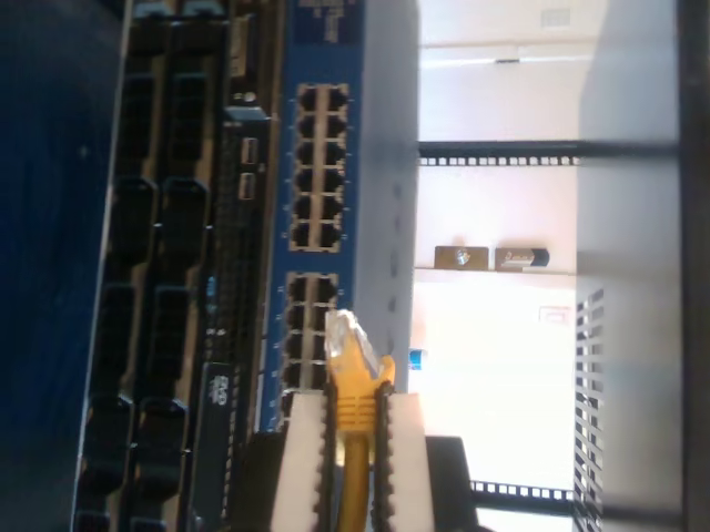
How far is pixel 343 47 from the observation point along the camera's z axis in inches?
13.75

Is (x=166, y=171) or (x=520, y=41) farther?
(x=520, y=41)

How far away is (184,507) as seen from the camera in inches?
12.80

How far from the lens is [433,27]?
2451 millimetres

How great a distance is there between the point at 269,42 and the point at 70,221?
27.3 cm

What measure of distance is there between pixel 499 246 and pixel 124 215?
234.8cm

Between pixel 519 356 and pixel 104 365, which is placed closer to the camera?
pixel 104 365

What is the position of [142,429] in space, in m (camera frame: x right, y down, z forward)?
(-0.108, 0.081, 0.333)

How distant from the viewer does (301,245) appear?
0.343 metres

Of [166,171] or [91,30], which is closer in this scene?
[166,171]

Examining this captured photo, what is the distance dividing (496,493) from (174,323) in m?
0.860

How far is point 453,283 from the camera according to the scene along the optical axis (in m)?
2.666

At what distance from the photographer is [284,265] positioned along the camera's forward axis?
343 mm

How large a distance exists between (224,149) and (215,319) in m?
0.088

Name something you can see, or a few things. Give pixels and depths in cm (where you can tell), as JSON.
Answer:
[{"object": "port rows", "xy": [313, 321], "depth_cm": 33.8}, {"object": "yellow cable", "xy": [355, 467]}]

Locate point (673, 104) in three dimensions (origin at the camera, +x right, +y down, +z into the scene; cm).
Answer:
(13.8, -7.1, 30.3)

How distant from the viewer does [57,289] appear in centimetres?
52.3

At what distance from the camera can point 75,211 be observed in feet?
1.765
